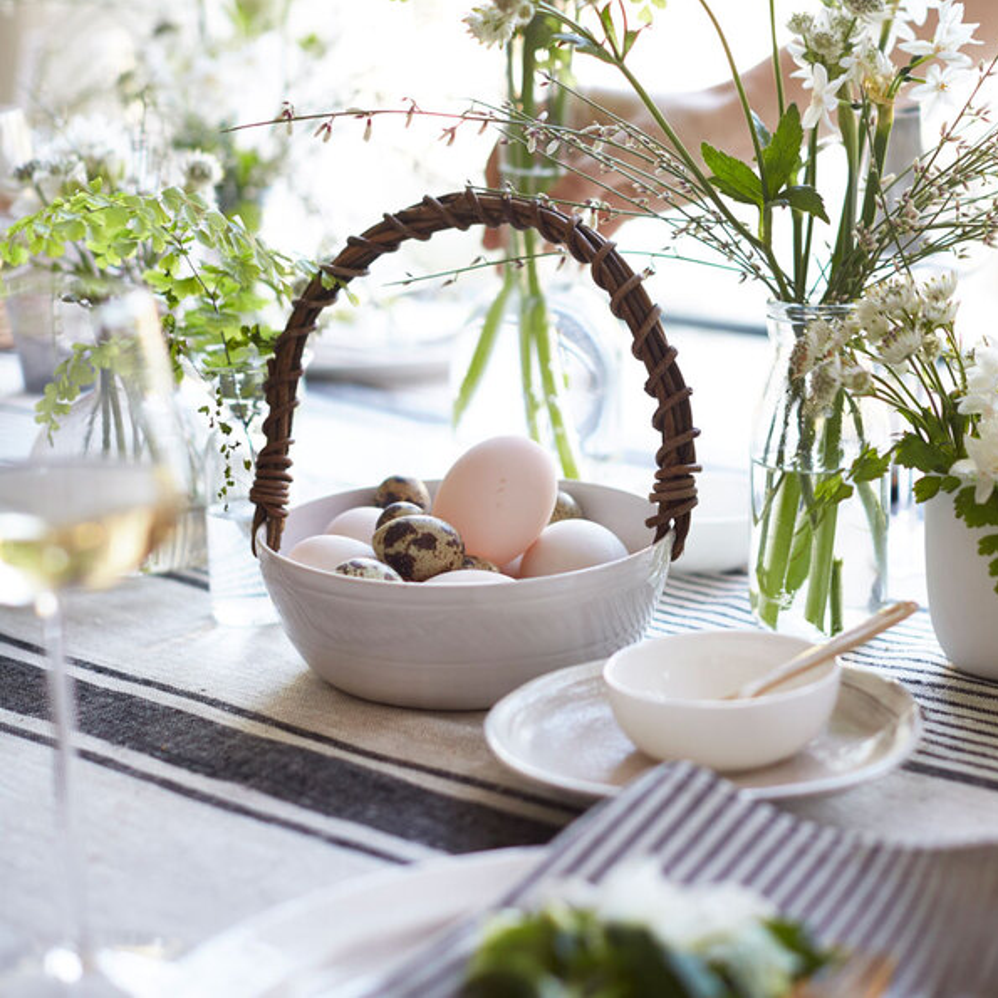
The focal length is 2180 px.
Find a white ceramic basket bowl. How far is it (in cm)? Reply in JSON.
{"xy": [465, 618], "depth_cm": 91.5}
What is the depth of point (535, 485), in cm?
99.6
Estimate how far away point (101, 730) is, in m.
0.938
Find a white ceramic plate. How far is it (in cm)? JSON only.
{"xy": [606, 760], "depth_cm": 86.3}
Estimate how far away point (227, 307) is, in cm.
109.8
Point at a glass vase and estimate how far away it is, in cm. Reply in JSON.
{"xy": [812, 480], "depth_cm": 98.4}
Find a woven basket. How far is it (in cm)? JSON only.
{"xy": [465, 217], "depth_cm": 99.5}
